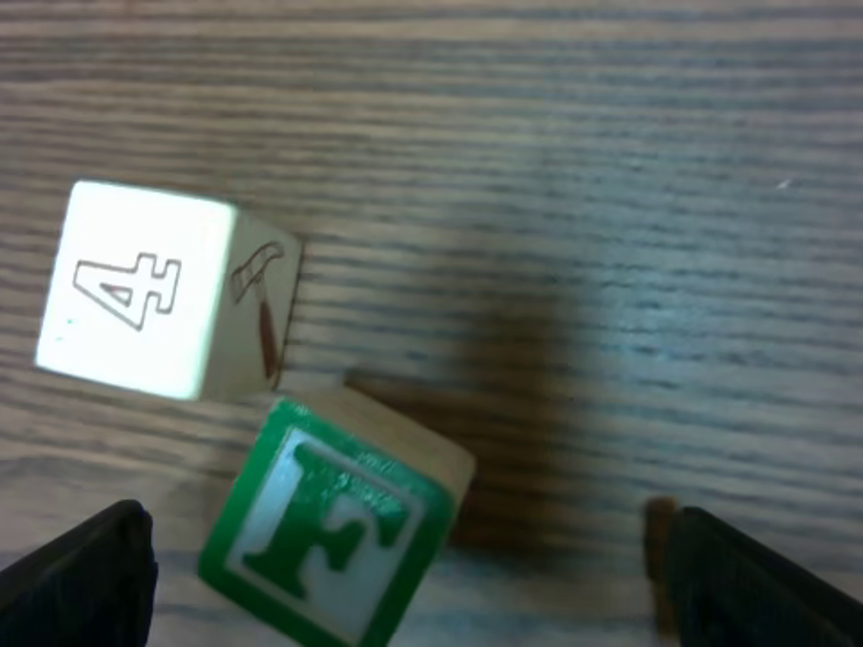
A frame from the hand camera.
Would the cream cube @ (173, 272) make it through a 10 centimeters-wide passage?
Yes.
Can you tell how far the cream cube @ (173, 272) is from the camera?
Looks like 8.8 centimeters.
